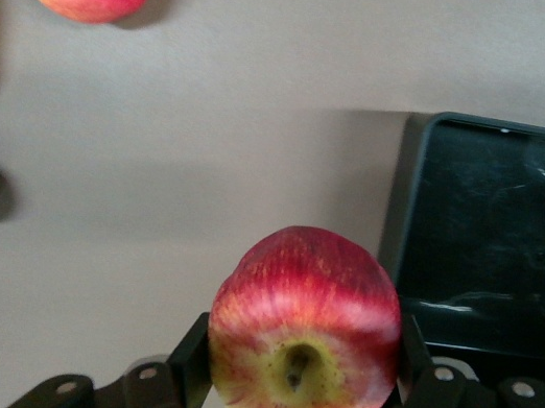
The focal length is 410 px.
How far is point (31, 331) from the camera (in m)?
0.400
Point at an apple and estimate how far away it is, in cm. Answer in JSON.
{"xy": [304, 322], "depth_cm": 12.3}
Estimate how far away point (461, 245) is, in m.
0.374
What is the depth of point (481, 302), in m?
0.391
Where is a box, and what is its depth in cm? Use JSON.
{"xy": [522, 241], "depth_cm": 37.3}
